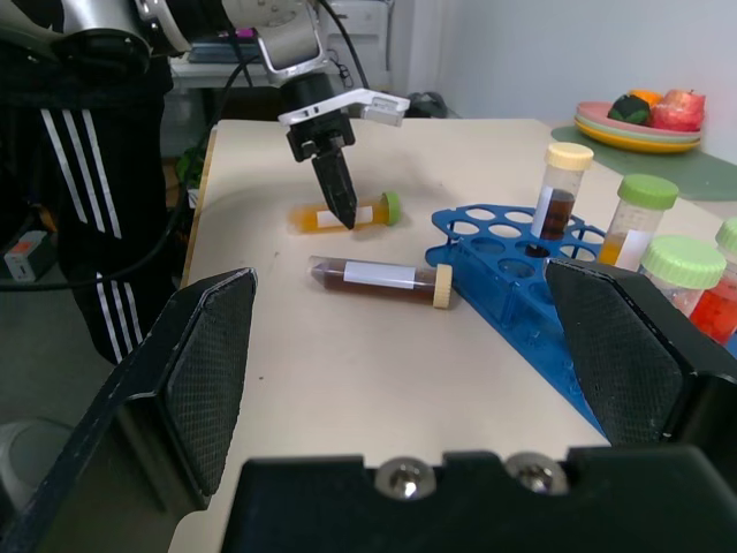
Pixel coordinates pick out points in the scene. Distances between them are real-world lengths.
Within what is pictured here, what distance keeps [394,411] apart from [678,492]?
0.250m

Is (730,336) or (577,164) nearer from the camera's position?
(730,336)

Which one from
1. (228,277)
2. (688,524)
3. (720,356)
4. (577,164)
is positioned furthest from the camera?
(577,164)

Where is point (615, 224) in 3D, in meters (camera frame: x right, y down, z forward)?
(0.180, -0.037, 0.317)

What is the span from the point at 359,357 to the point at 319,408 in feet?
0.170

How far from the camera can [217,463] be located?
7.5 cm

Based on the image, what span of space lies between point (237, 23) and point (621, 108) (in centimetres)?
66.4

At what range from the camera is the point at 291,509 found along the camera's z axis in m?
0.045

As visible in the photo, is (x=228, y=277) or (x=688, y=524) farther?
(x=228, y=277)

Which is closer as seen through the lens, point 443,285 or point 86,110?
point 443,285

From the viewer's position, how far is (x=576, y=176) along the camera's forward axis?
35.5 cm

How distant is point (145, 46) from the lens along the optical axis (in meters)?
0.343

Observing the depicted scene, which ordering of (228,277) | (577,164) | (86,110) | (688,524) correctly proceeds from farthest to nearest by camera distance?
(86,110) → (577,164) → (228,277) → (688,524)

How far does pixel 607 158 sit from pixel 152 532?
80.3 cm

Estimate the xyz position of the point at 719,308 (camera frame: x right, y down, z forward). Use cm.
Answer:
(21.8, 1.9, 27.1)

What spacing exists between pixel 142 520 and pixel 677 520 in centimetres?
6.5

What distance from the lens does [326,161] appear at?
0.416 meters

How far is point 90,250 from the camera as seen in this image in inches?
29.92

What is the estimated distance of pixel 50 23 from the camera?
32.5 cm

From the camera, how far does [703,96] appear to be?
72.9 cm

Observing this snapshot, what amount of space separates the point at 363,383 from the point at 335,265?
0.106 meters

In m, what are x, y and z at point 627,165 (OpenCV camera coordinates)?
(0.410, -0.172, 0.690)

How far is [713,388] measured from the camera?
60 mm
